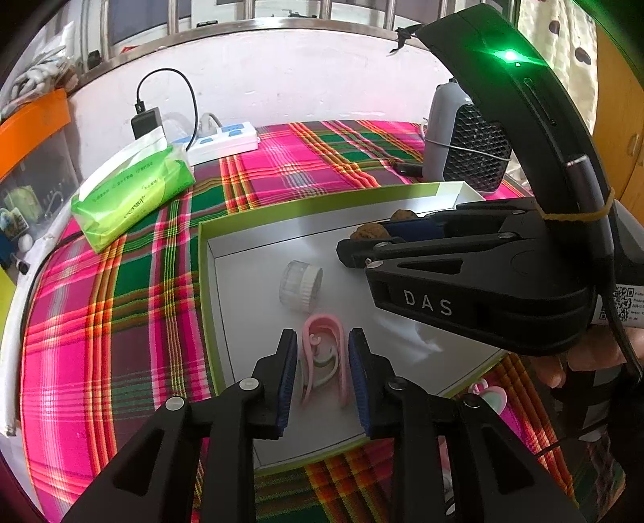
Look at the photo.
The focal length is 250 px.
distance from the surface at (349, 388) to the plaid cloth near (121, 322): 6 inches
the surface at (253, 120)/the surface at (161, 302) farther from lens: The surface at (253, 120)
deeper object, the plaid cloth near (121, 322) vs the surface at (275, 472): The plaid cloth near (121, 322)
distance camera to the surface at (390, 280): 3 inches
